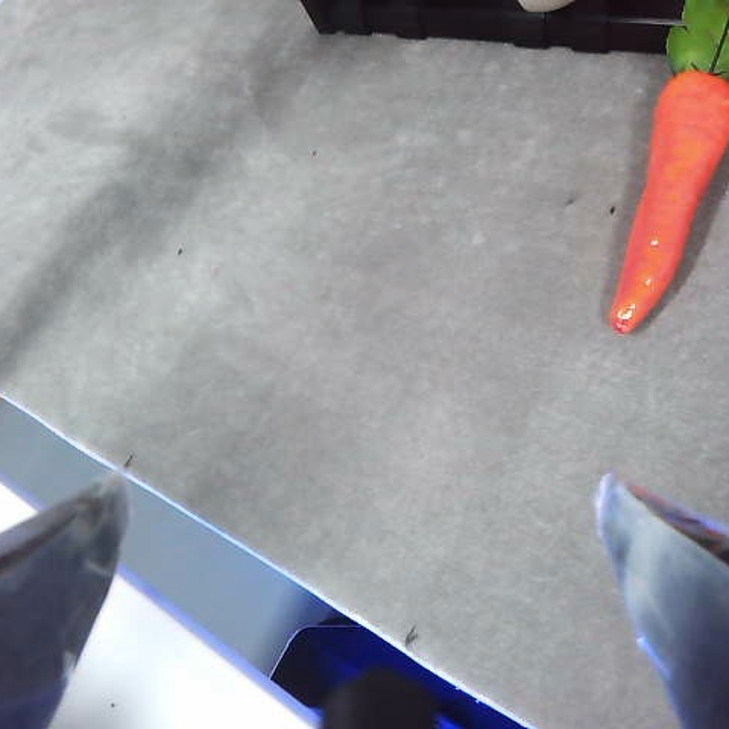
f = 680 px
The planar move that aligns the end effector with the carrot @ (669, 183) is 14.9 cm right and 3.2 cm up.
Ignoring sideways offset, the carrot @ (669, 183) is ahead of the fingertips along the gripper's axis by 23.4 cm.
